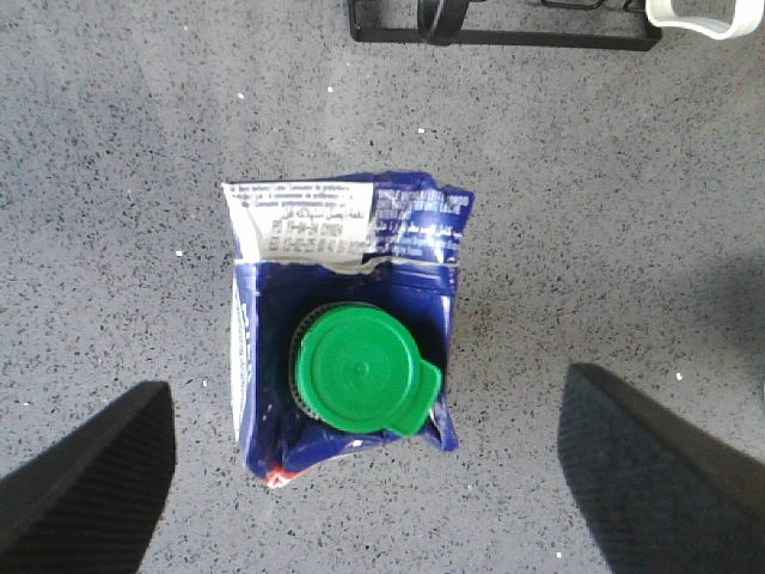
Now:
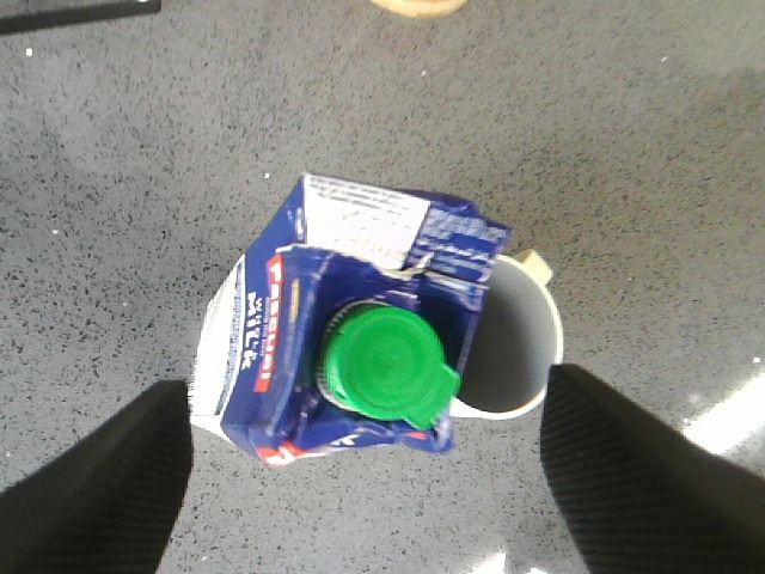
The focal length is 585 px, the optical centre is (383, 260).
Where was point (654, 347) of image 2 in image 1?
out of view
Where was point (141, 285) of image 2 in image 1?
[602, 264]
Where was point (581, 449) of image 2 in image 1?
on the gripper
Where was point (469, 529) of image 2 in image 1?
out of view
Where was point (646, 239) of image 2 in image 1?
out of view
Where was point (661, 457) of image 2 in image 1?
on the gripper
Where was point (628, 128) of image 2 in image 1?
out of view
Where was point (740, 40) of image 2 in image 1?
out of view
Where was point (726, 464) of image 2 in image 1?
on the gripper
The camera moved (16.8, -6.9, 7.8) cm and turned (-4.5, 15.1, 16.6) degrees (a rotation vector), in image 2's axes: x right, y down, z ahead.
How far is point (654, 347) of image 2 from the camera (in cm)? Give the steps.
Match in image 1: out of view, so can't triangulate
Depth by eye ≈ 44.8 cm
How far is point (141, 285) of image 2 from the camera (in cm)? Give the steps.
Match in image 1: (602, 264)
Lens distortion: small
Corrected for the turn = (602, 264) rotated by (4.5, -15.1, -16.6) degrees = (427, 181)
Parallax in x = 427 - 141 = 286 px
Pixels from centre = 427 - 383 = 44 px
Depth = (focal length · move right - pixels from centre · move ahead) / parallax = (585 · 16.8 - 44 · 7.8) / 286 = (9828 - 343.2) / 286 = 9484.8 / 286 = 33.2 cm
